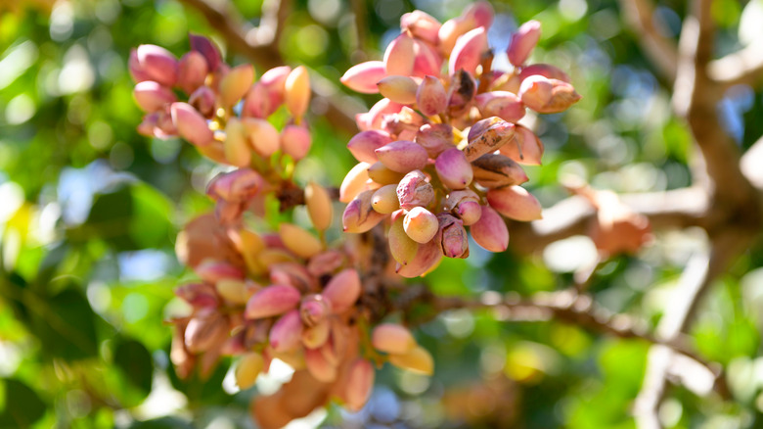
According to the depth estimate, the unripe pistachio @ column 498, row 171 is 15.9 in from the camera.
